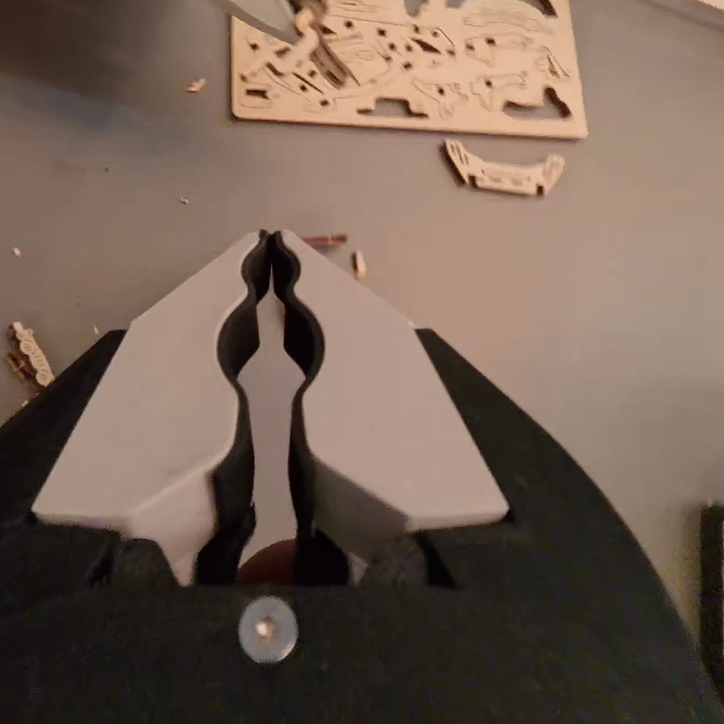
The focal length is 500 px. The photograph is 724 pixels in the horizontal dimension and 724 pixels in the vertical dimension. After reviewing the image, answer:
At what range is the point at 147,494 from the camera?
6.5 centimetres

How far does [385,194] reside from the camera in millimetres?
213

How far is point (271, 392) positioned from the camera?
0.194 meters

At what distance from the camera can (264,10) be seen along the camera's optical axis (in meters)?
0.129

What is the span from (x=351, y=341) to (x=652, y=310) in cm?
20.4

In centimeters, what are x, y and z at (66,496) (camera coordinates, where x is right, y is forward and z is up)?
(-3.9, 6.3, -1.7)

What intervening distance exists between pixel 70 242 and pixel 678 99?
11.69 inches

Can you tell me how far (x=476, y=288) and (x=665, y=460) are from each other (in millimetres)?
106

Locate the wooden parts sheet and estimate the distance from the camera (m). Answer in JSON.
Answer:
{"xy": [406, 54], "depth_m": 0.216}

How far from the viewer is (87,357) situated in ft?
0.269

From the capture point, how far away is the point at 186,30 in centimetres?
18.7

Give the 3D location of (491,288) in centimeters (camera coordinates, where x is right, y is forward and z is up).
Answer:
(5.3, 22.6, 3.4)

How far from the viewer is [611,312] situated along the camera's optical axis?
24.4cm

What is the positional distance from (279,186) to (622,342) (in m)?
0.164

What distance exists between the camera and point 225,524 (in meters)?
0.078
